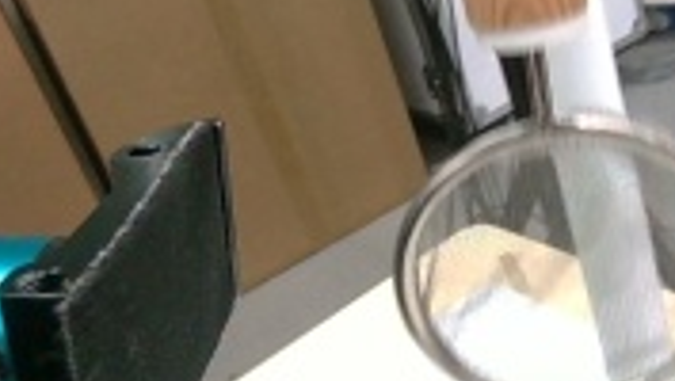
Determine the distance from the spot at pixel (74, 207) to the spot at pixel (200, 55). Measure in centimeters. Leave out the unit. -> 44
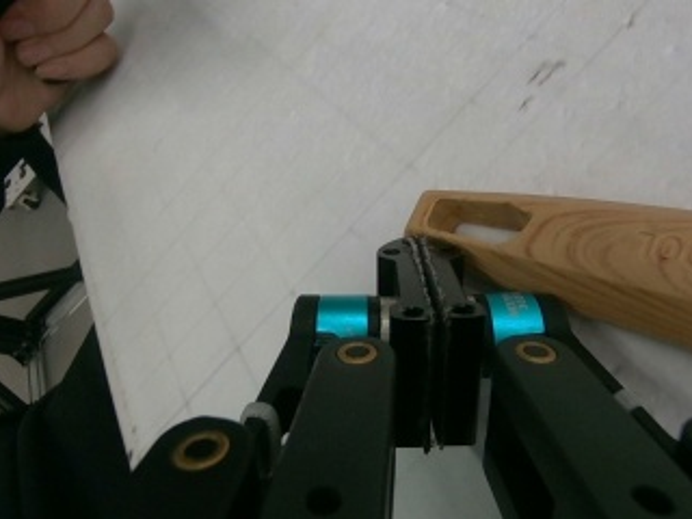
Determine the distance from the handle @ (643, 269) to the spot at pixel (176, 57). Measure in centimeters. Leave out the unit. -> 23
